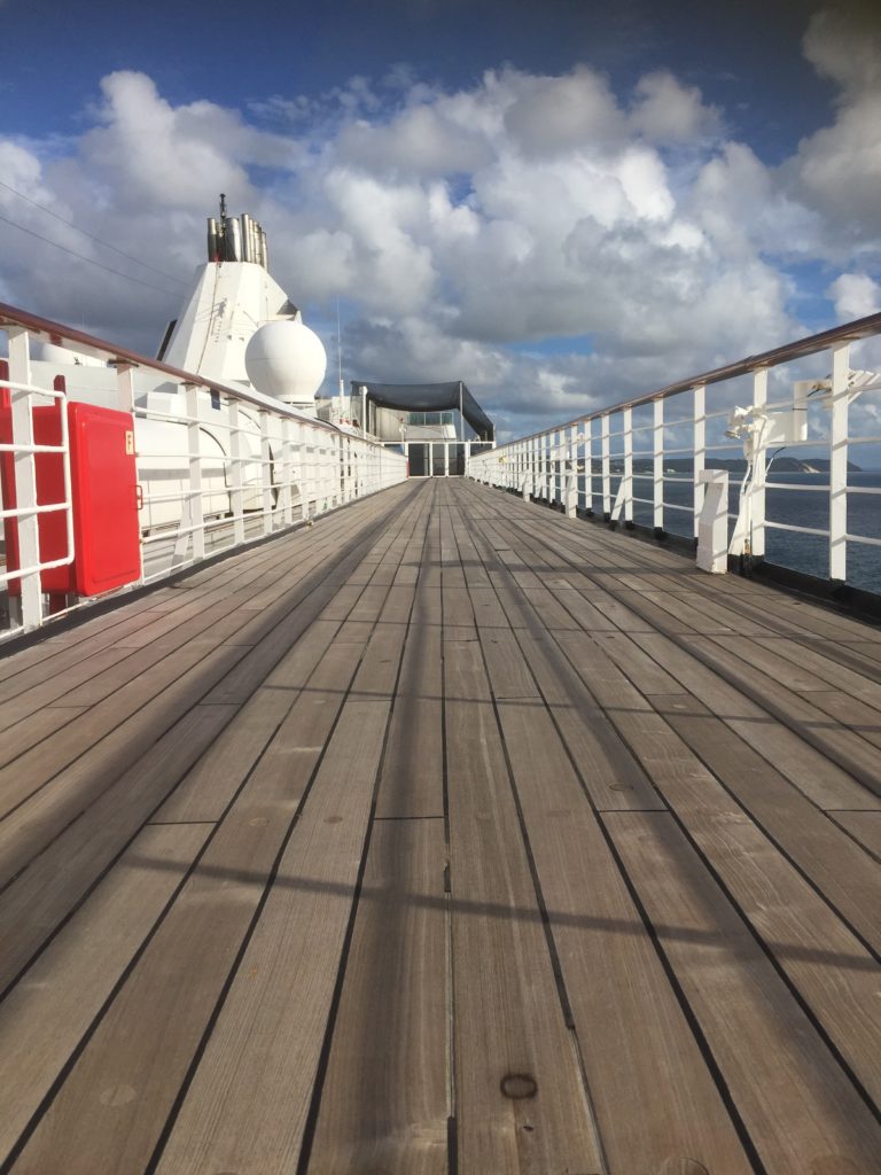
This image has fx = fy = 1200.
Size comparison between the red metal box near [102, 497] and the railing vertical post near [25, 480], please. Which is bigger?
the railing vertical post
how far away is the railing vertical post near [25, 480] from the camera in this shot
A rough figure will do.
4.7 metres
